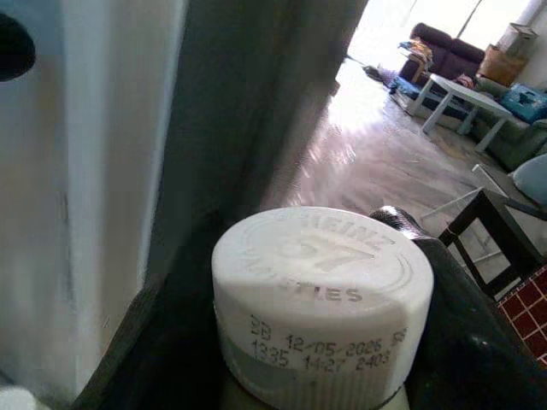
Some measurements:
From the camera's point of view, is the point at (332, 287) or the point at (530, 323) farther away? the point at (530, 323)
What distance is there between the point at (429, 244) and the point at (332, 287)? 2.6 cm
Distance of the point at (429, 244) from the lens? 6.9 cm
